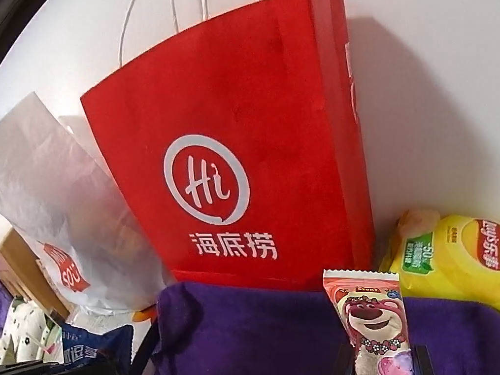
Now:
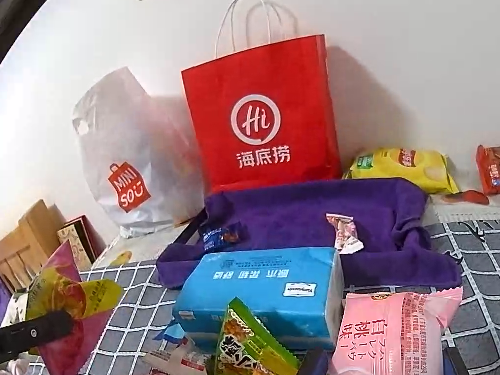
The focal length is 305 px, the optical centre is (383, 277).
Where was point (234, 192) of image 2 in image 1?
[201, 288]
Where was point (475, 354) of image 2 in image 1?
out of view
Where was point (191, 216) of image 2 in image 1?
[153, 307]
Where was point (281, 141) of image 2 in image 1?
[257, 224]
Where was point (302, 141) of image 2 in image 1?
[297, 229]
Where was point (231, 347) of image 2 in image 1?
out of view
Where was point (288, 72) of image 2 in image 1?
[252, 85]
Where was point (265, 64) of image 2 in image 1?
[202, 69]
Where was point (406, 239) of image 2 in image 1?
out of view
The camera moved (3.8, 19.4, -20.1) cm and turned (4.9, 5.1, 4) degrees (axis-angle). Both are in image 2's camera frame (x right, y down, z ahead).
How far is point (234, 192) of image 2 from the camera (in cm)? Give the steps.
In image 1: (201, 288)
Lens distortion: too large to triangulate
Depth by eye ≈ 46.3 cm
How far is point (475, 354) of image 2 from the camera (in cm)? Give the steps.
In image 1: out of view, so can't triangulate
Depth by eye ≈ 25.1 cm
